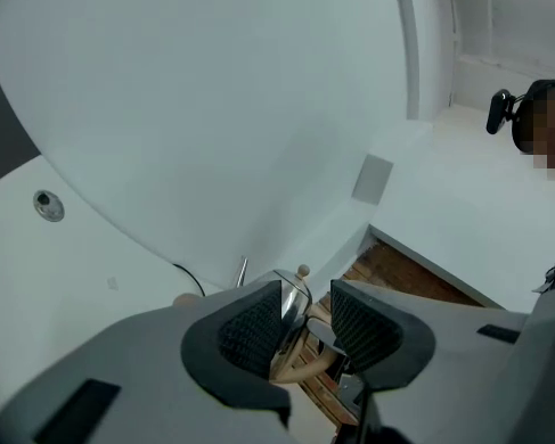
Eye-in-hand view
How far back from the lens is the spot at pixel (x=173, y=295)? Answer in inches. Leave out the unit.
14.9

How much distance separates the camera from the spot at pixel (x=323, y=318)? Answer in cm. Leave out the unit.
26.3

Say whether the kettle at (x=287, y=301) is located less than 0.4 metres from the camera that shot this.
yes

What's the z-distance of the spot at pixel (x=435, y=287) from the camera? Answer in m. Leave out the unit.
0.535

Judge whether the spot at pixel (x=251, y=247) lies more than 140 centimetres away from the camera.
no

